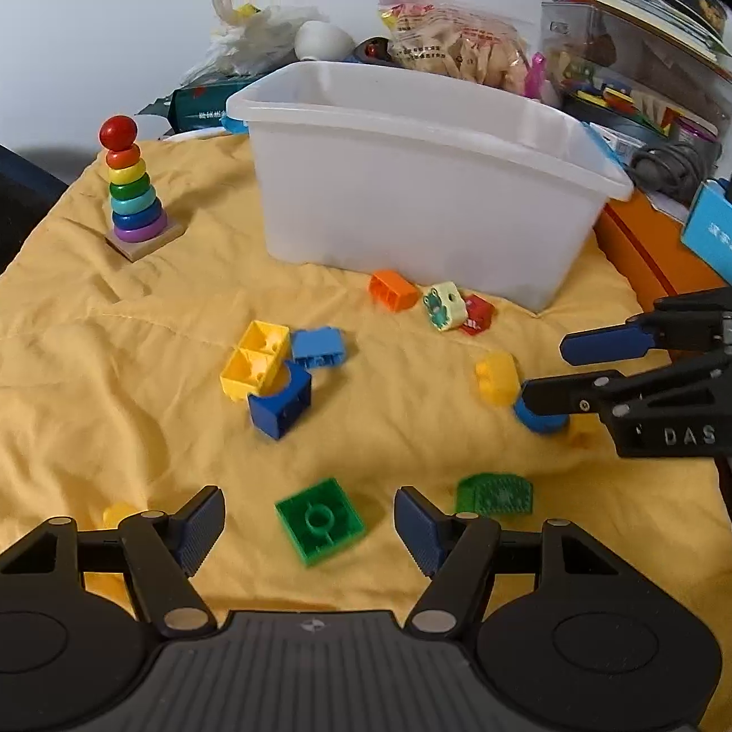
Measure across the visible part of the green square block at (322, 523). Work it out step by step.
True span ≈ 3.2 cm
Edge pixels: (304, 488), (337, 551)
Span in pixels = √((337 - 304)² + (551 - 488)²) = 71 px
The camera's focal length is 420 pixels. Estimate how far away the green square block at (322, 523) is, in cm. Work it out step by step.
Distance from the camera = focal length × true span / span in pixels = 420 × 3.2 / 71 = 18.9 cm
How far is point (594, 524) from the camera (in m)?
0.18
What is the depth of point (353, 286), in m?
0.30
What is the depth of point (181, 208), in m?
0.36
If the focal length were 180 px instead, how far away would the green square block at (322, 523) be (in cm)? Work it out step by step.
Distance from the camera = focal length × true span / span in pixels = 180 × 3.2 / 71 = 8.1 cm
